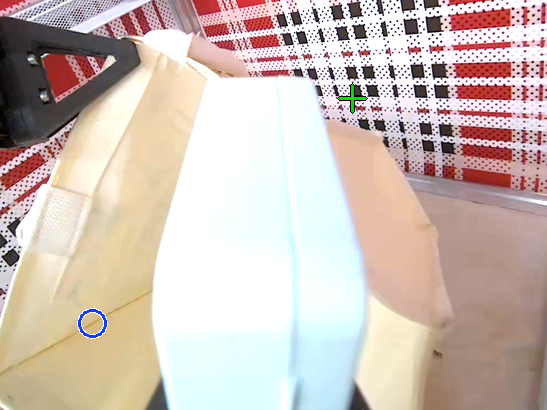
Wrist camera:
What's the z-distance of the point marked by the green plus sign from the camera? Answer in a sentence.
The point marked by the green plus sign appears at a camera distance of 26.8 inches.
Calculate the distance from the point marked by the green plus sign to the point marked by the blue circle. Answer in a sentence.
As the crow flies, the point marked by the green plus sign to the point marked by the blue circle is 21.3 inches.
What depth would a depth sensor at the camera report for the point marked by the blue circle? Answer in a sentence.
The photo places the point marked by the blue circle at a depth of 11.9 inches.
